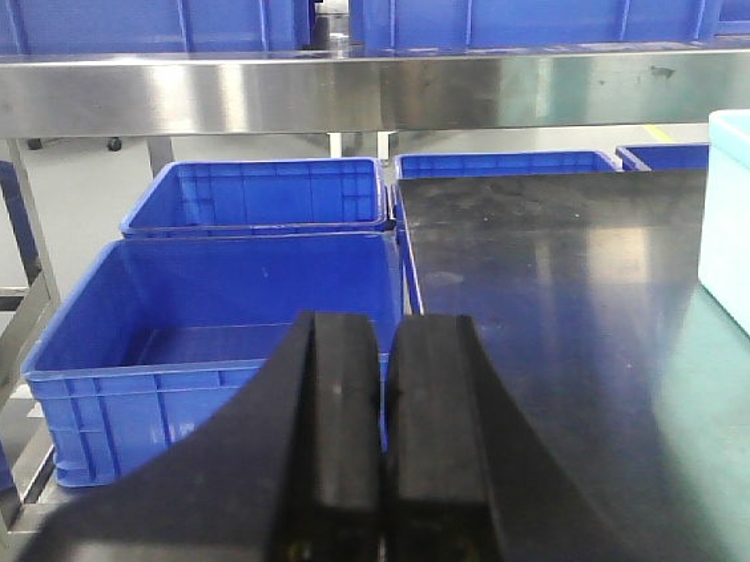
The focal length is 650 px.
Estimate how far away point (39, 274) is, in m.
1.164
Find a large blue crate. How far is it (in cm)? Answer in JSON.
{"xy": [169, 323], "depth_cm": 114.3}
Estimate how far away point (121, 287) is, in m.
1.055
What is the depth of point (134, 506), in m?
0.062
